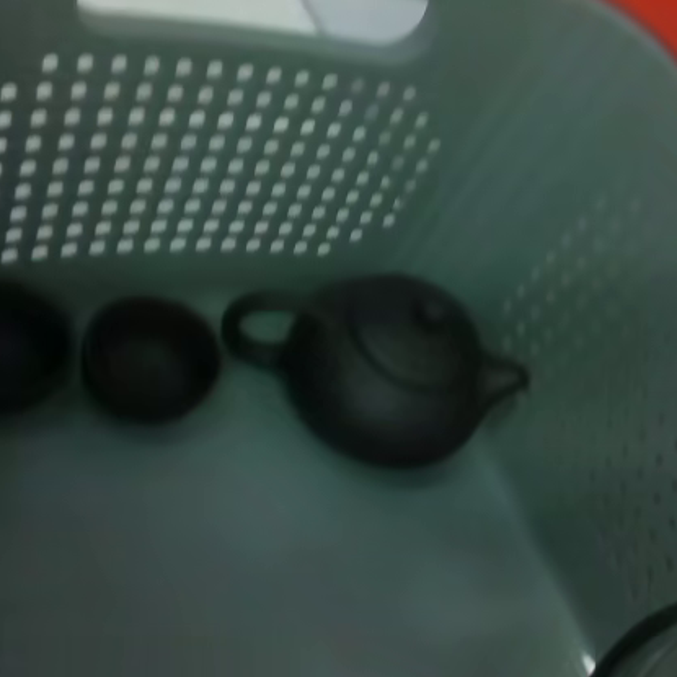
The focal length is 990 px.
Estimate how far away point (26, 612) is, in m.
0.298
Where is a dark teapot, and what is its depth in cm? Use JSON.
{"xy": [390, 377], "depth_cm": 36.8}
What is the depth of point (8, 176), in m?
0.307
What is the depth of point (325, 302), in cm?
38.4
